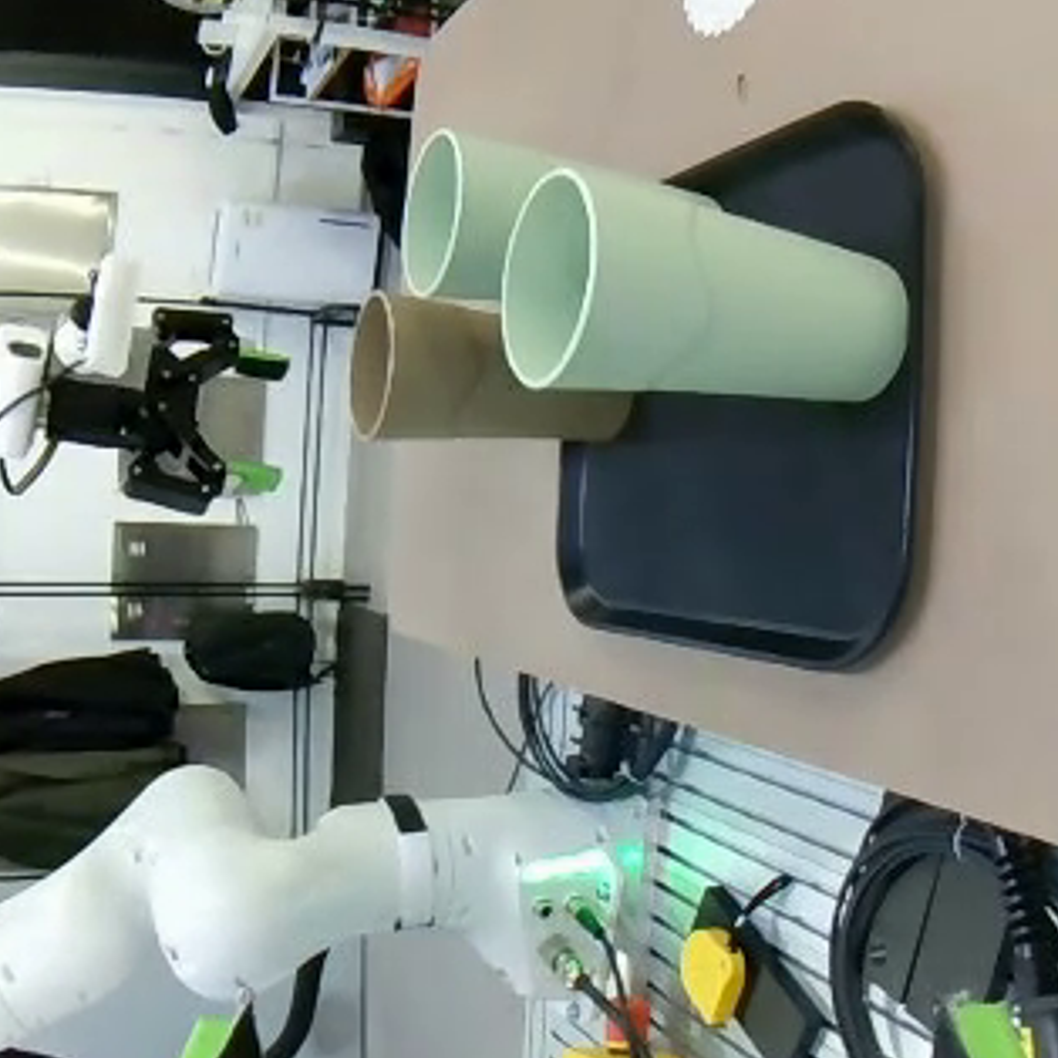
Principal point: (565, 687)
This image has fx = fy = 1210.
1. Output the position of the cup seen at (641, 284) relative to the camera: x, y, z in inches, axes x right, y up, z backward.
[1.1, 5.9, -16.8]
